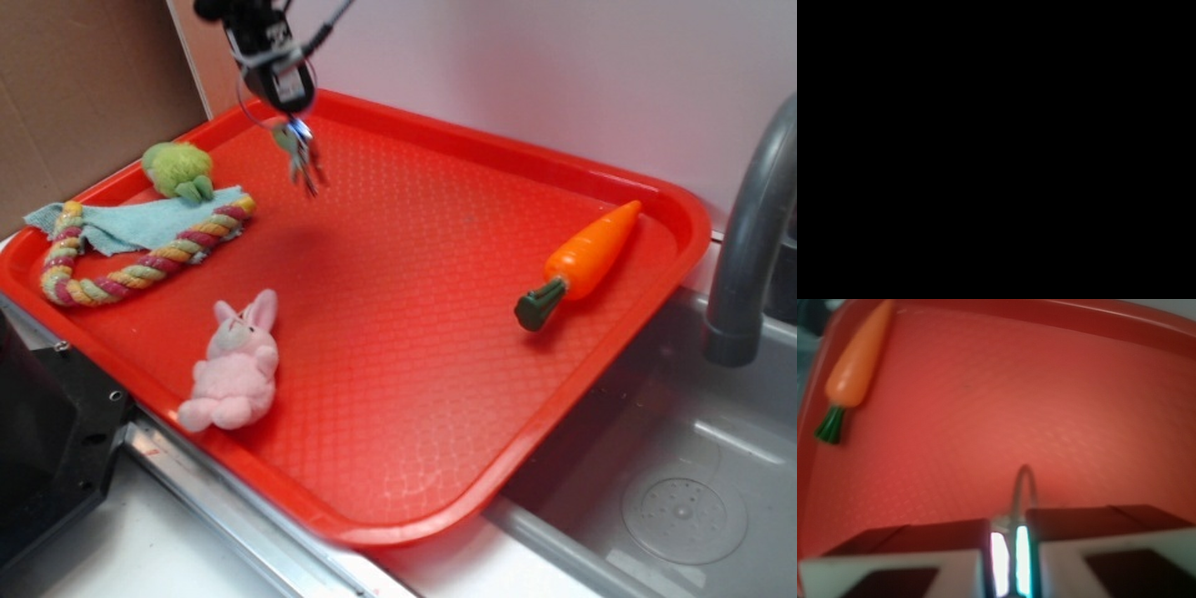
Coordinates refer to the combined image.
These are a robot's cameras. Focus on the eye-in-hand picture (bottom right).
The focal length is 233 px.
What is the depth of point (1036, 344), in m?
0.162
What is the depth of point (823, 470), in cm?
19.1
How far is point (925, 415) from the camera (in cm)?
17.4
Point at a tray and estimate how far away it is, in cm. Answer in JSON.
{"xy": [1043, 405], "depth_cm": 15.9}
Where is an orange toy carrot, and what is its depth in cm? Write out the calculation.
Pixel: (856, 363)
Endpoints: (838, 360), (872, 377)
Span in pixels = sqrt((872 - 838)^2 + (377 - 360)^2) = 38 px
Real span ≈ 2.8 cm
Depth = focal length * real span / span in pixels = 233 * 2.8 / 38 = 17.2 cm
